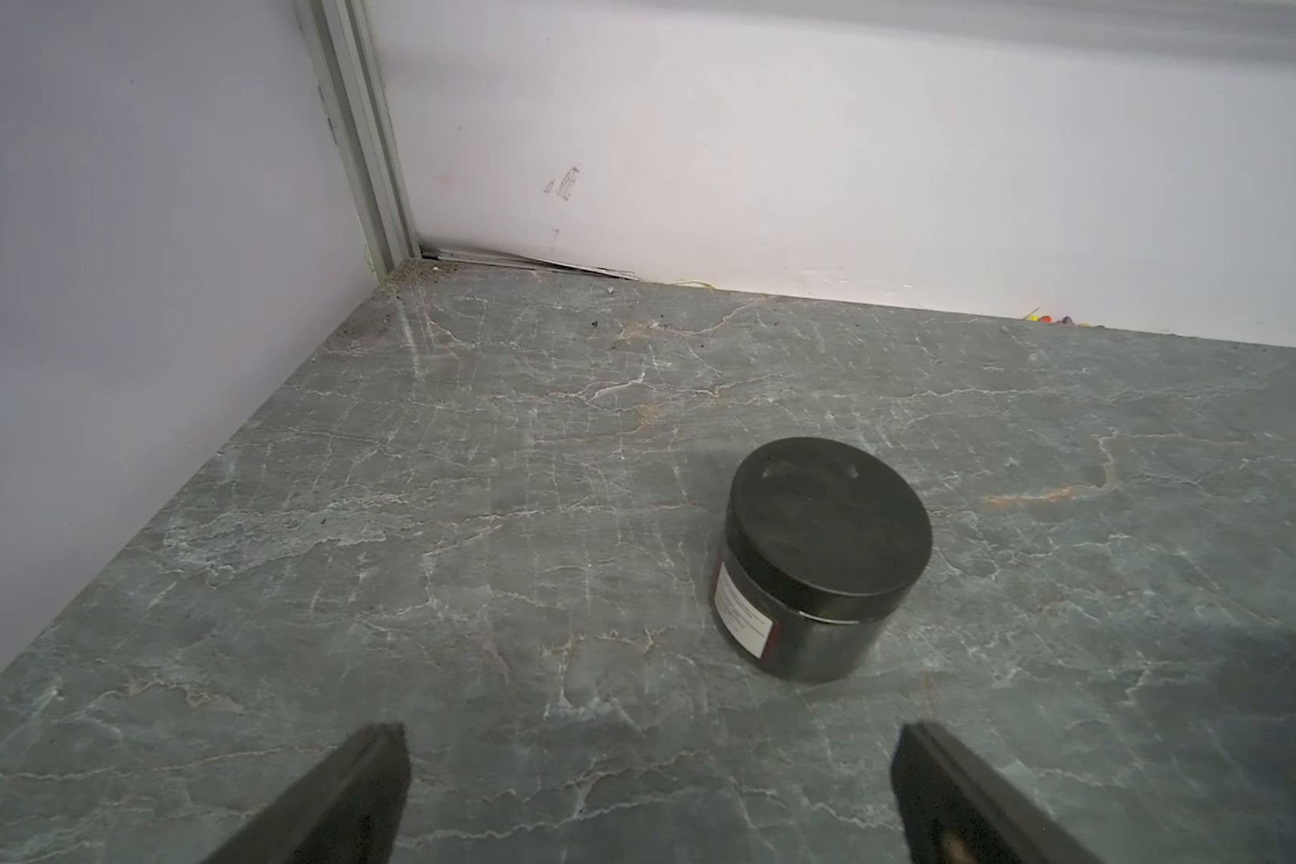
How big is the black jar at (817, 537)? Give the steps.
Real size: about 8.6 cm
Endpoints: (738, 649), (875, 457)
Size in the image = sqrt((875 - 738)^2 + (649 - 457)^2) = 236 px
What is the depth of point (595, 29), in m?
0.35
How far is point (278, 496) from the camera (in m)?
0.26
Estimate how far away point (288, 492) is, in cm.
25.9
